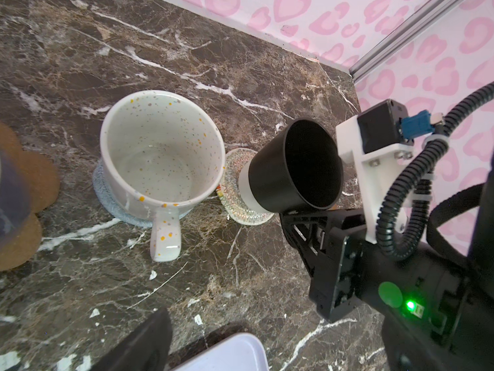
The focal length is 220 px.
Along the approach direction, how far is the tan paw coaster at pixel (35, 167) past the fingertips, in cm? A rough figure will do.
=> 13 cm or so.
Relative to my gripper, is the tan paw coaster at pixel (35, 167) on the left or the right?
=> Left, as far as I can tell.
